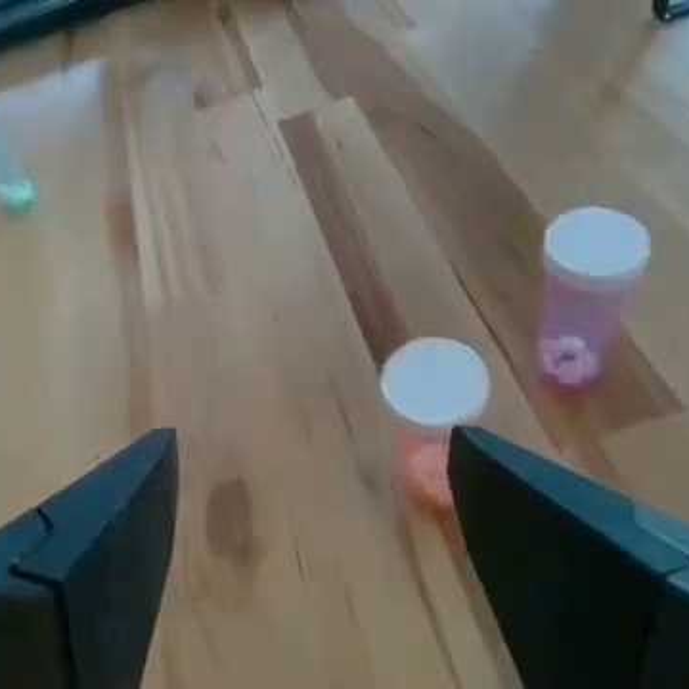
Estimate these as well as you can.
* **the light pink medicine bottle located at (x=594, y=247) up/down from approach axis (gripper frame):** Up 2.1 centimeters
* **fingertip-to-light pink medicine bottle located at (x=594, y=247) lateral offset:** Right 7.9 centimeters
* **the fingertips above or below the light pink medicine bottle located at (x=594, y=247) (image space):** Below
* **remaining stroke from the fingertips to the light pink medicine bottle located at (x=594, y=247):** 7.3 centimeters
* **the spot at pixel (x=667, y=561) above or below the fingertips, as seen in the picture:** Below
